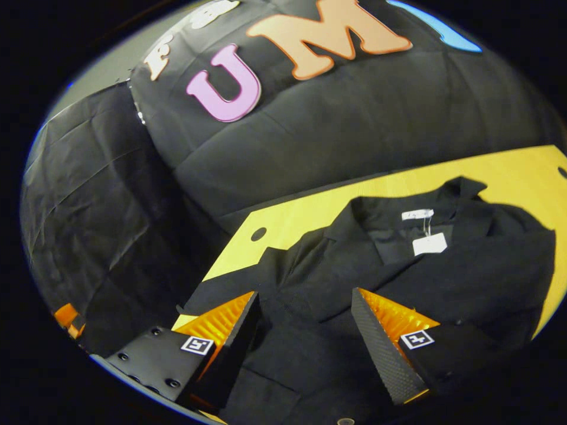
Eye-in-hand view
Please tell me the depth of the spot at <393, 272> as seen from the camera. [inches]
Its depth is about 7.9 in.

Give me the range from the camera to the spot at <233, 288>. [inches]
It's about 13.5 in away.

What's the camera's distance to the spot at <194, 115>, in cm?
Depth: 57.4 cm.

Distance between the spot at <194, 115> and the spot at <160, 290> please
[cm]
Looks like 81.4 cm.

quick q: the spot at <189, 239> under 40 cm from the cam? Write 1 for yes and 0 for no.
0

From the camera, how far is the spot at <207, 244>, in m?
Estimated at 0.949 m.

